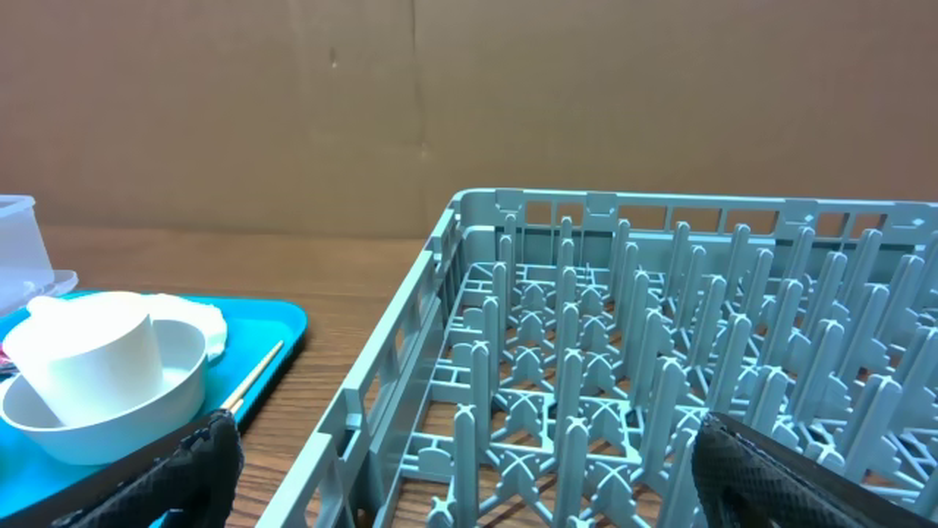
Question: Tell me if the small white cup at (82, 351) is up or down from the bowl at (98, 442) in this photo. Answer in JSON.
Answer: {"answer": "up"}

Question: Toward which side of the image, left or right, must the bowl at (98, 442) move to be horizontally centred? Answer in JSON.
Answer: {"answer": "right"}

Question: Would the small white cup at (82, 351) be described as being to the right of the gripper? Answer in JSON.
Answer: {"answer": false}

